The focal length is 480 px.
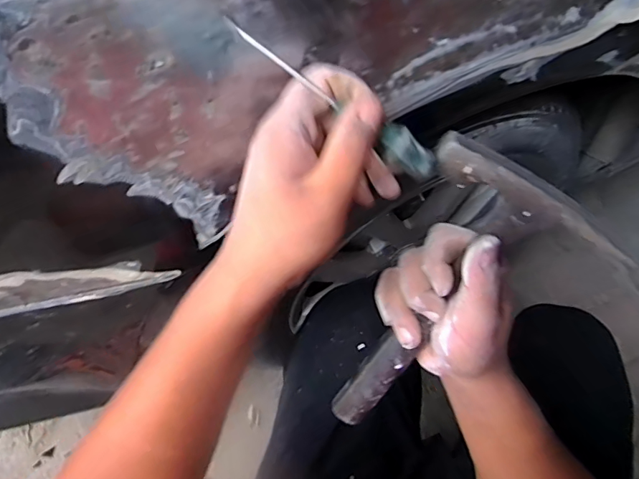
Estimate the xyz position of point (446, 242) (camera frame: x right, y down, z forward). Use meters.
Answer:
(0.088, 0.002, 0.331)

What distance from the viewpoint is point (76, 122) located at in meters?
0.298

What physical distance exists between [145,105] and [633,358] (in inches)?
44.04

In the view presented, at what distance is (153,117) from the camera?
1.015 ft

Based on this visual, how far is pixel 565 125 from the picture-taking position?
0.629 metres

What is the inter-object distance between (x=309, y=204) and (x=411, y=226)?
45.9cm

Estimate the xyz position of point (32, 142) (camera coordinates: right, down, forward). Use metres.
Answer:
(-0.179, -0.061, 0.297)

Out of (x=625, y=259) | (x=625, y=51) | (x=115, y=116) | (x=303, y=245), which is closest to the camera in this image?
(x=303, y=245)

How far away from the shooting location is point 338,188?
0.265m

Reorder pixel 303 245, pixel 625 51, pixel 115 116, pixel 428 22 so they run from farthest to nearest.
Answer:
pixel 625 51 > pixel 428 22 > pixel 115 116 > pixel 303 245

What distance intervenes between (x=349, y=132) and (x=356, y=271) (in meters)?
0.423

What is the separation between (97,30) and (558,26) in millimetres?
340

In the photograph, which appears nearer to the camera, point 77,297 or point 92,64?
point 92,64

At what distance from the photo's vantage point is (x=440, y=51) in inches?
13.79

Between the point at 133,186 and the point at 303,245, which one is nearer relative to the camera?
the point at 303,245

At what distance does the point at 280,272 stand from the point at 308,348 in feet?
1.218

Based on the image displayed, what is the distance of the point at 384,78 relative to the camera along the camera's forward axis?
13.66 inches

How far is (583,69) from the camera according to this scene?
18.57 inches

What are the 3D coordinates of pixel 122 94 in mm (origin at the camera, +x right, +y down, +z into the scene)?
(-122, -90, 295)

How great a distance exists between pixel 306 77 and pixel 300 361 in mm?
425

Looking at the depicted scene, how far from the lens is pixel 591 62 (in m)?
0.457

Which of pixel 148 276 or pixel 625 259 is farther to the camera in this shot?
pixel 625 259

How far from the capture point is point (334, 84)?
289 millimetres
